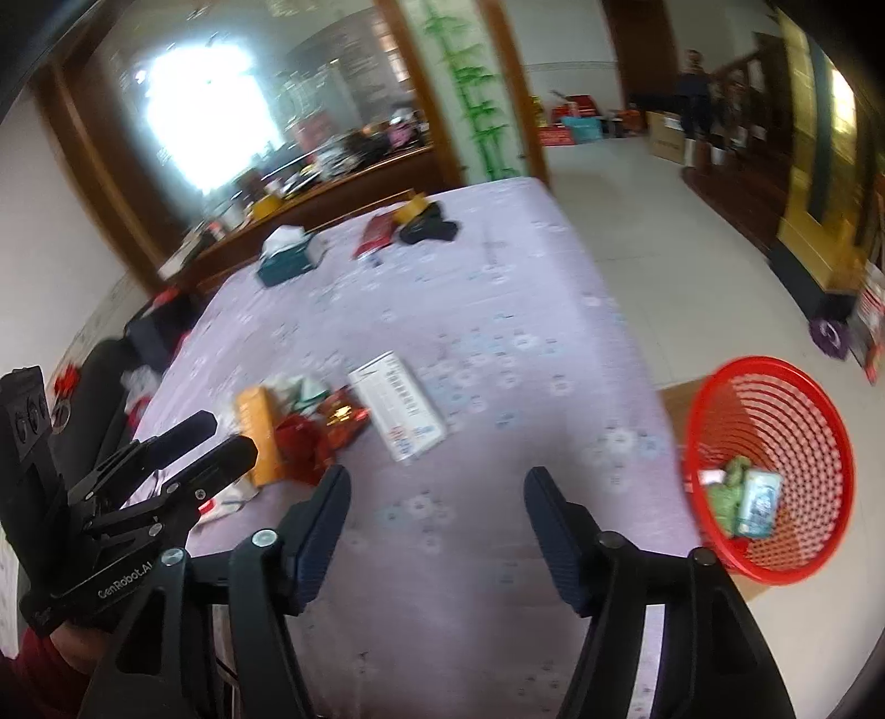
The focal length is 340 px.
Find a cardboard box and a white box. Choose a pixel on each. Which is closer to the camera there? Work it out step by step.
Cardboard box: at (681, 397), depth ≈ 37.9 cm
White box: at (398, 414), depth ≈ 31.6 cm
Compare the depths: 31.6 < 37.9
Closer: white box
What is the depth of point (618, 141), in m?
2.701
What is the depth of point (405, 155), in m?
0.787
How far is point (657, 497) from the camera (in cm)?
20.8
